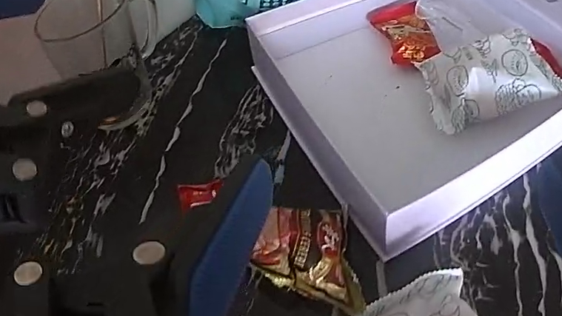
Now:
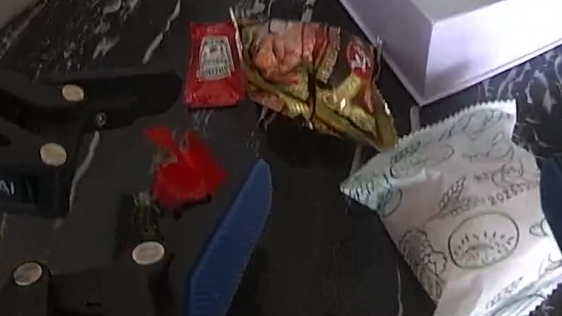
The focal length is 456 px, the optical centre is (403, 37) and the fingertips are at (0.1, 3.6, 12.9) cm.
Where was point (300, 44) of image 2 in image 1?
[278, 237]
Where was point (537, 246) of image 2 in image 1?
out of view
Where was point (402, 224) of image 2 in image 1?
out of view
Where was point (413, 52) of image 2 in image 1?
[374, 222]
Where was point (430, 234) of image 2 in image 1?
out of view
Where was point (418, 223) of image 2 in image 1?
out of view
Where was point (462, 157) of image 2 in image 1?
out of view
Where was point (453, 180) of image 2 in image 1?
out of view
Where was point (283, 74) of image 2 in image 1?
[266, 256]
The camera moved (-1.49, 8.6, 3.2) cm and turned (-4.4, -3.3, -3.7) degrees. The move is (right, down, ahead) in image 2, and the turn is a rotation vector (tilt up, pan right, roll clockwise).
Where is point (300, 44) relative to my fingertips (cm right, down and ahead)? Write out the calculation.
Same point in image 1: (278, 237)
Lens distortion: too large to triangulate
Depth ≈ 21.3 cm
Right of the camera = (x - centre x) · depth / focal length = (300 - 403) · 21.3 / 456 = -4.8 cm
Down from the camera = (y - centre y) · depth / focal length = (44 - 37) · 21.3 / 456 = 0.3 cm
Offset = (right, down, depth) - fingertips = (-4.8, 0.3, 21.3) - (0.1, 3.6, 12.9) = (-4.9, -3.3, 8.4) cm
Is that point where the fingertips would close? no
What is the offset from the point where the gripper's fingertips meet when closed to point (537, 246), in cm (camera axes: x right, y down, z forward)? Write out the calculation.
Same point in image 1: out of view, so can't triangulate
Depth ≈ 14.9 cm
Right of the camera ≈ 4.9 cm
Down from the camera ≈ 7.6 cm
Offset = (right, down, depth) - fingertips = (4.9, 7.6, 14.9) - (0.1, 3.6, 12.9) = (4.8, 4.0, 2.0) cm
Is that point where the fingertips would close? no
